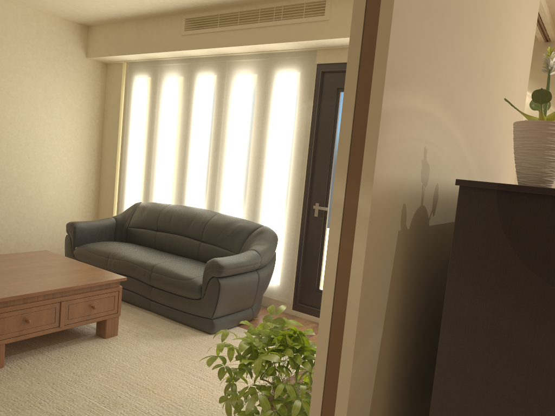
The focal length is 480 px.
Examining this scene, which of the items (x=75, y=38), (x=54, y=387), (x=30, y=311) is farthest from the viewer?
(x=75, y=38)

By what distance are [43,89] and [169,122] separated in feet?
5.26

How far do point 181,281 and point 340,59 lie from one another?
8.11 ft

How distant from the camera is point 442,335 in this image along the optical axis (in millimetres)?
1351

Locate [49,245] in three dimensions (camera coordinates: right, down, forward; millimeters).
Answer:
(-2919, 481, 6141)

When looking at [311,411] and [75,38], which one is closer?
[311,411]

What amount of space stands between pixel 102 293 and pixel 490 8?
3145 mm

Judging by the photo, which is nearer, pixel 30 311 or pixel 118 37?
pixel 30 311

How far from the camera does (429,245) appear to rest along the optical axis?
1643 mm

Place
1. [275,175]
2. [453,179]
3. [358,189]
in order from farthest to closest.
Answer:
[275,175], [453,179], [358,189]

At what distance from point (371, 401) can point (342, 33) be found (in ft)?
11.2

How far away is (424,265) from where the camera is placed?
162 cm

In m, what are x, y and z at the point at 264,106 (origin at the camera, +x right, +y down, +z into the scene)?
(-0.14, -1.04, 4.94)

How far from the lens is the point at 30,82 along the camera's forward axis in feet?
18.6

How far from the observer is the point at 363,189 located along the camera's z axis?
47.8 inches

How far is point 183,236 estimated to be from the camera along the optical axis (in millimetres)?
5059

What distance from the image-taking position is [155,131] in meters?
5.90

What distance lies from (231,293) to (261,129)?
5.86ft

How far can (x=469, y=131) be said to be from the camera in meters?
1.86

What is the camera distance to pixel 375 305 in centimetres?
132

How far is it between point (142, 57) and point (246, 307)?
335 cm

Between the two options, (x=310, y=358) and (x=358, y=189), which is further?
(x=310, y=358)

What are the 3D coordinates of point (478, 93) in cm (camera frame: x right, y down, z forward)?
(79, -45, 190)
